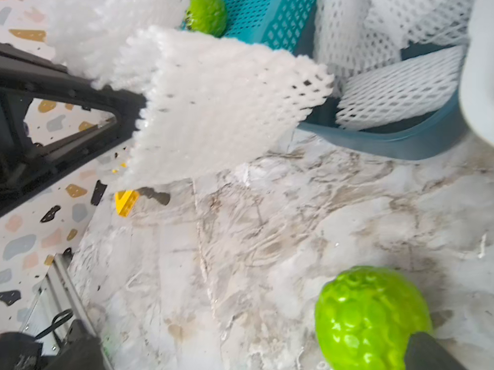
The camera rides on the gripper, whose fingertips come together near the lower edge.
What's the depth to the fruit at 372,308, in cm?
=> Depth: 19.8 cm.
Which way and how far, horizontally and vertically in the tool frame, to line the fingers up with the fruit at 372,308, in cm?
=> Move the gripper 6.9 cm to the right and 7.4 cm down.
